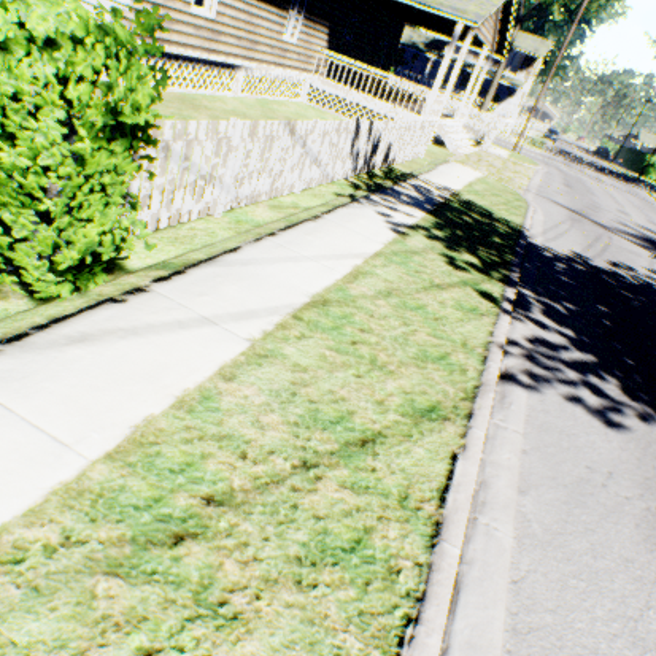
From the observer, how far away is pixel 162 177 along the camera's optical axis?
5439 millimetres

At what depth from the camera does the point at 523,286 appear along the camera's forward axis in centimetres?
863

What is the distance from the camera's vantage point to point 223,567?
2.63 meters

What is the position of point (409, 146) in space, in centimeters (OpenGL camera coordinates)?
(244, 545, -1497)

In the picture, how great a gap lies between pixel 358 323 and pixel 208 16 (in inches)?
468

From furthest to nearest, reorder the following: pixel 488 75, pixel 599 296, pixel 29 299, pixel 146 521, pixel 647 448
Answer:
1. pixel 488 75
2. pixel 599 296
3. pixel 647 448
4. pixel 29 299
5. pixel 146 521

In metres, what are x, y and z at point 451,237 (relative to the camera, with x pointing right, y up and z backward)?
(2.33, 1.72, -9.42)

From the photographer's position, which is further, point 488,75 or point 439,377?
point 488,75

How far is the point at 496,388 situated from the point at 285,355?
2362 millimetres

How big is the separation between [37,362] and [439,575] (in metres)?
2.88

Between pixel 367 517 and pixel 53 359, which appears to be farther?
pixel 53 359

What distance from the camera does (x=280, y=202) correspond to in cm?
830

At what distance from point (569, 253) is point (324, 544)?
1121cm

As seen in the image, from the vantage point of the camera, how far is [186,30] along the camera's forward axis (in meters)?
12.8

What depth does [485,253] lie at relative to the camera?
363 inches

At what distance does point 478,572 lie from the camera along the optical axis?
10.7 ft

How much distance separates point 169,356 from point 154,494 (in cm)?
129

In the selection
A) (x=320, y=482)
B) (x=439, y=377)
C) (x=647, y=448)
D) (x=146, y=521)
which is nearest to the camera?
(x=146, y=521)

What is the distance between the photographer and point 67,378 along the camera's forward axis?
339 centimetres

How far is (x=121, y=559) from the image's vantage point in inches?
98.5

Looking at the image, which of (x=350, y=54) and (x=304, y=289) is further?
(x=350, y=54)

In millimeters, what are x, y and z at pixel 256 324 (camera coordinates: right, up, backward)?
(-652, 41, -4686)

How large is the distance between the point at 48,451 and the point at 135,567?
877mm
